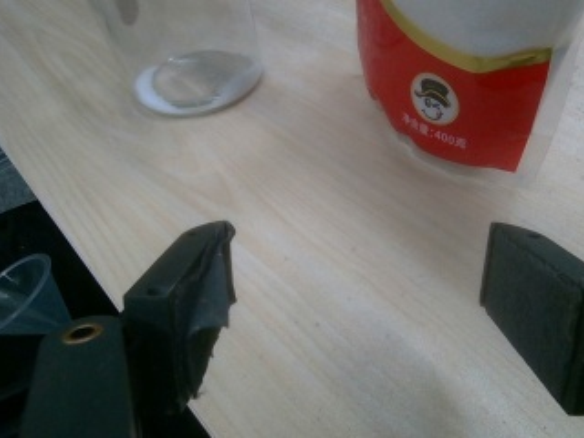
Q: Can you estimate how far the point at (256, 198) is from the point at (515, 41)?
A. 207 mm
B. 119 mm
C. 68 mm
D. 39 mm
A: B. 119 mm
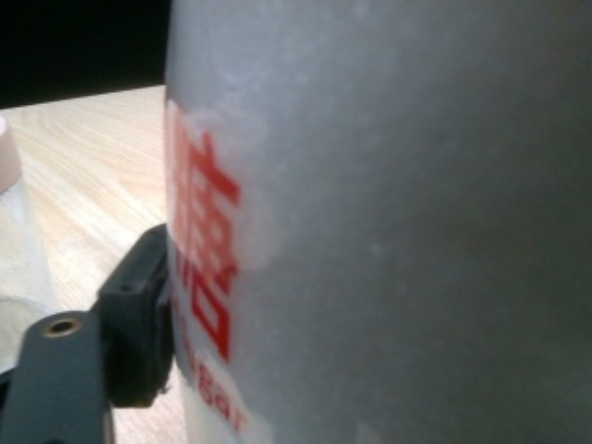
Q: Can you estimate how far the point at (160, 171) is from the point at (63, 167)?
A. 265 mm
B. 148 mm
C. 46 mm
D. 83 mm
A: D. 83 mm
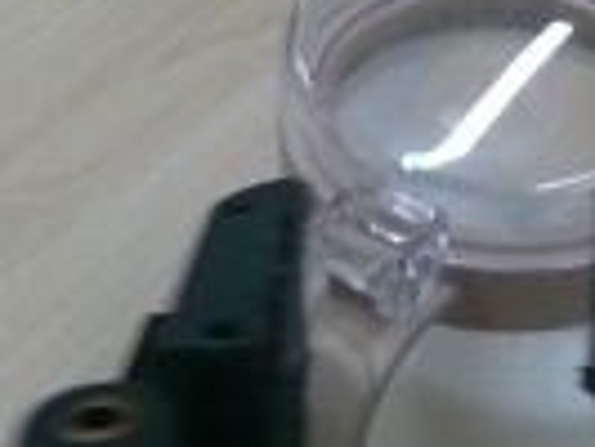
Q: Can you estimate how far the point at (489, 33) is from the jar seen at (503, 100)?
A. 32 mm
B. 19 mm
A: B. 19 mm
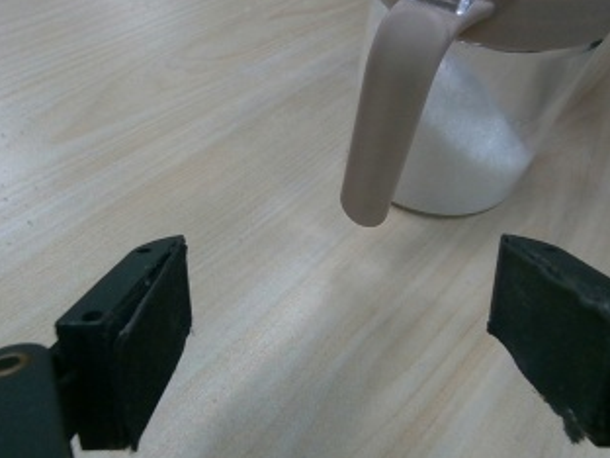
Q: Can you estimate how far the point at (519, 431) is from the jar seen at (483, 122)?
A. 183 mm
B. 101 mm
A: B. 101 mm
